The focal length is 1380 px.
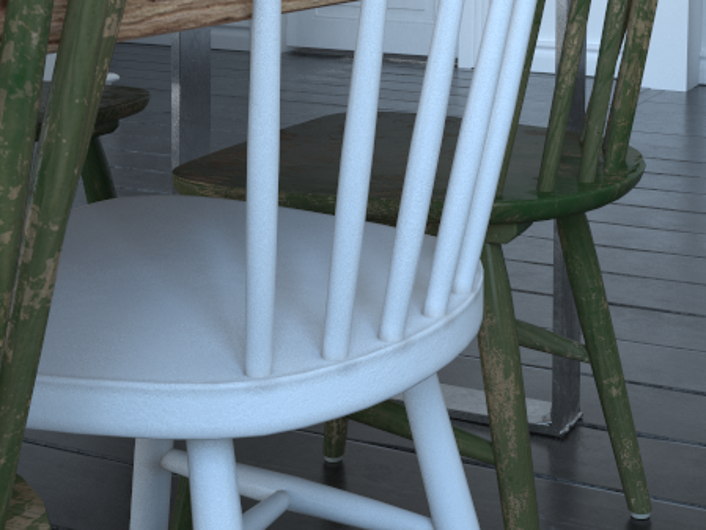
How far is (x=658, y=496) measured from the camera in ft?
5.65

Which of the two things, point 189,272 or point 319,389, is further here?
point 189,272

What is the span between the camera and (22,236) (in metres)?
0.62

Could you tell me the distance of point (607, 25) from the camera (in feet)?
4.22

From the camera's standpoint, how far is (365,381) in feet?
2.95

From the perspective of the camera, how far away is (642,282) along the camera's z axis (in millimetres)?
2546

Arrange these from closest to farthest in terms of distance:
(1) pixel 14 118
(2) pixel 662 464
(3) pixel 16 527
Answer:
(1) pixel 14 118, (3) pixel 16 527, (2) pixel 662 464

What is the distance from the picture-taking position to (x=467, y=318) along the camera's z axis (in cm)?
100

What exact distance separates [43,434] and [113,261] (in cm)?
89

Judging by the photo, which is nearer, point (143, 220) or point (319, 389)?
point (319, 389)

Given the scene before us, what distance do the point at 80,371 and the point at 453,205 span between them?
25cm

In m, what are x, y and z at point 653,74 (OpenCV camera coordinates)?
(1.02, -0.63, 4.66)

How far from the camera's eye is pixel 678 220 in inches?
117

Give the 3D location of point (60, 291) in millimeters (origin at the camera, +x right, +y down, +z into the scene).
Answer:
(-207, 16, 1037)

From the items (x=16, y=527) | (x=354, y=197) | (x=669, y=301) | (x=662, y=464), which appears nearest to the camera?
(x=16, y=527)

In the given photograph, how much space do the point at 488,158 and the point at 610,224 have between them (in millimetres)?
2017

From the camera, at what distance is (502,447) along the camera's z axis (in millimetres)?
1341

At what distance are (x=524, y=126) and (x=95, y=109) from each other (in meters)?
1.02

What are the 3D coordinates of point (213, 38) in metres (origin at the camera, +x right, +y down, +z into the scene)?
(-0.58, -0.92, 5.67)

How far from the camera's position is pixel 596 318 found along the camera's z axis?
1.58 meters

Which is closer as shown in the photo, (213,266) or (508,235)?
(213,266)

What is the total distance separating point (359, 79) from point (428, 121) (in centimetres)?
7

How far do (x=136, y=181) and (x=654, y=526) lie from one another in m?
1.98
